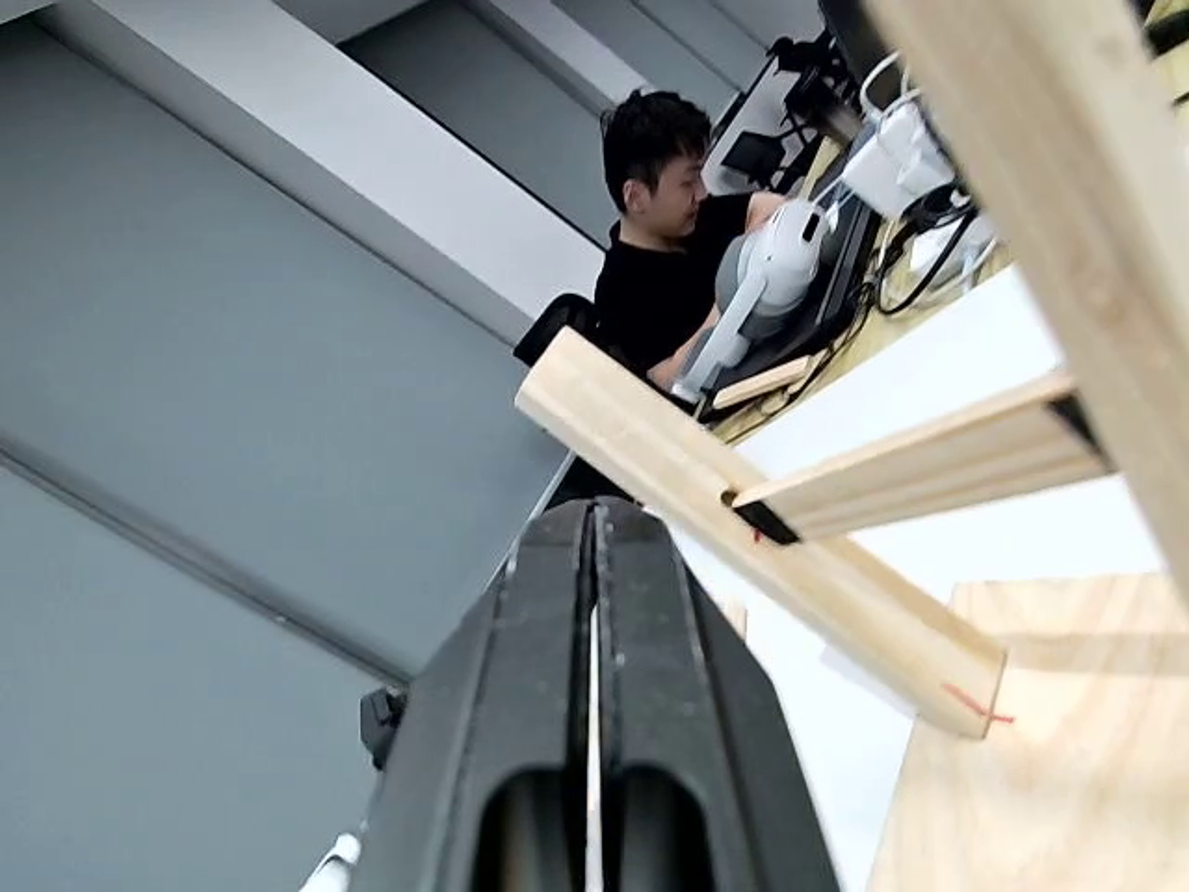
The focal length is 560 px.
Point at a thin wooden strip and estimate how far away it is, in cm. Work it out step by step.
Pixel: (638, 437)
Edges: (536, 367), (992, 703)
Size in pixels = sqrt((992 - 536)^2 + (703 - 367)^2) = 566 px
True size ≈ 21.2 cm
Depth = focal length * true size / size in pixels = 560 * 21.2 / 566 = 21.0 cm
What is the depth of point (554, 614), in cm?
6.9
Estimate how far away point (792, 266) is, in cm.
65.7
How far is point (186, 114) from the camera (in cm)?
169.9
